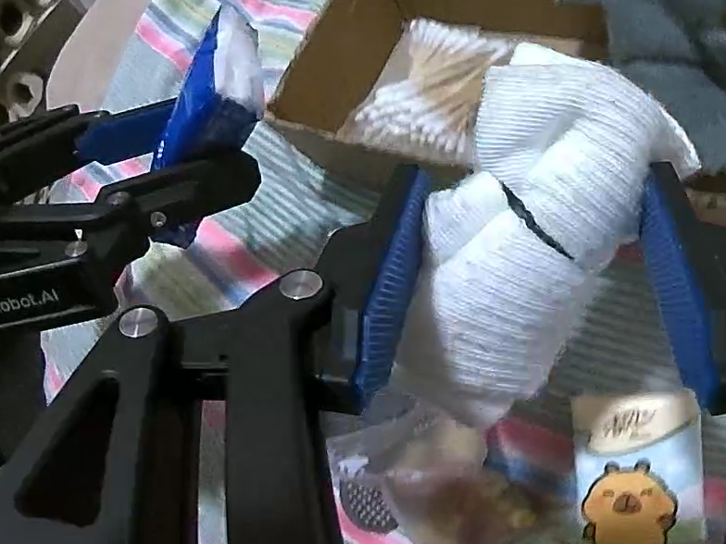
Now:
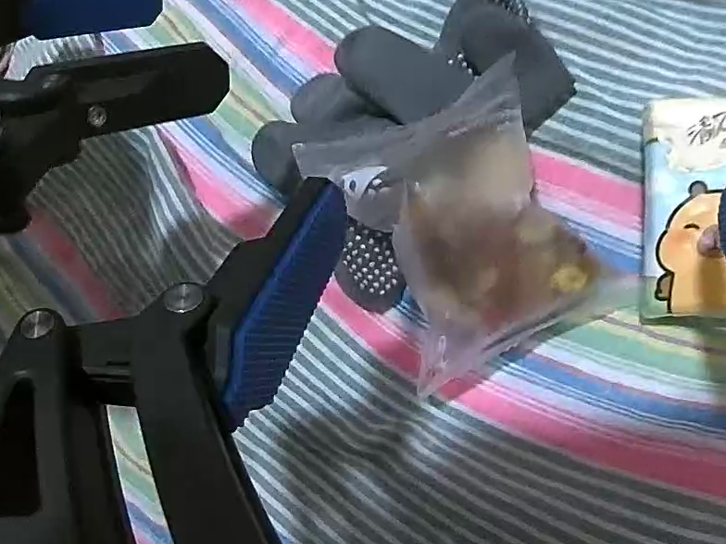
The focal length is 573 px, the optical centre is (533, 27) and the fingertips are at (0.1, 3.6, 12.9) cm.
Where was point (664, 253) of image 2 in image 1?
[588, 510]
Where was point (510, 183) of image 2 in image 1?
[467, 459]
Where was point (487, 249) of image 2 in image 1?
[455, 501]
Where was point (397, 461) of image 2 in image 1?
out of view
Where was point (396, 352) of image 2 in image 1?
out of view
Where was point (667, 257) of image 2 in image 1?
[590, 513]
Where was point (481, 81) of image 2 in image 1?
[433, 399]
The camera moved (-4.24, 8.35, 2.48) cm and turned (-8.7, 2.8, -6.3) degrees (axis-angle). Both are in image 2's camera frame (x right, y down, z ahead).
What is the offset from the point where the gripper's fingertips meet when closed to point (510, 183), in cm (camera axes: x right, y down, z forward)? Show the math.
Same point in image 1: (467, 459)
Lens distortion: too large to triangulate
Estimated depth ≈ 16.0 cm
Right of the camera ≈ -0.6 cm
Down from the camera ≈ 4.5 cm
From the fingertips = (right, down, depth) − fingertips = (-0.6, 4.5, 16.0) − (0.1, 3.6, 12.9) = (-0.7, 0.9, 3.1) cm
Is that point where the fingertips would close? no
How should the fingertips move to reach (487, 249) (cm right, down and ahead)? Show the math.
Same point in image 1: (455, 501)
Lens distortion: too large to triangulate
Estimated depth ≈ 15.1 cm
Right of the camera ≈ -1.3 cm
Down from the camera ≈ 6.2 cm
From the fingertips = (right, down, depth) − fingertips = (-1.3, 6.2, 15.1) − (0.1, 3.6, 12.9) = (-1.4, 2.6, 2.2) cm
Is that point where the fingertips would close? no
